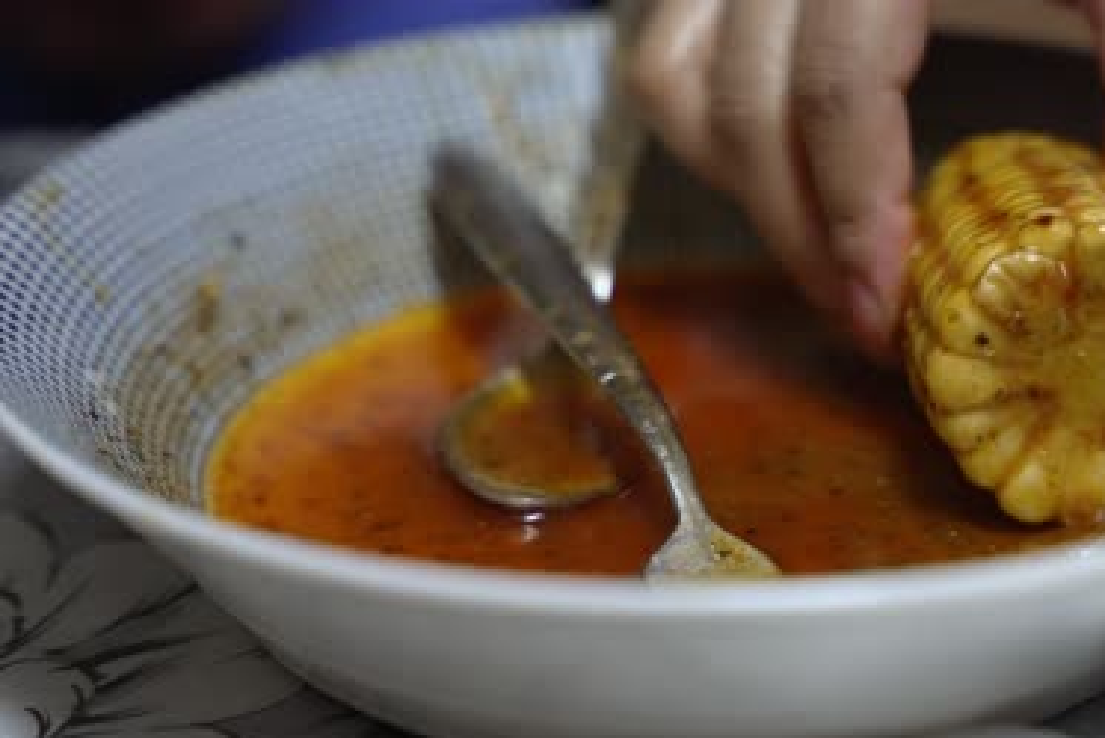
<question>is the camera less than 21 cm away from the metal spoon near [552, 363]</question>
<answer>No</answer>
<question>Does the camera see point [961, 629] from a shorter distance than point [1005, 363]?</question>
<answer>Yes</answer>
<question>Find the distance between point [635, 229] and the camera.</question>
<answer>The estimated depth of point [635, 229] from the camera is 53.1 cm.</answer>
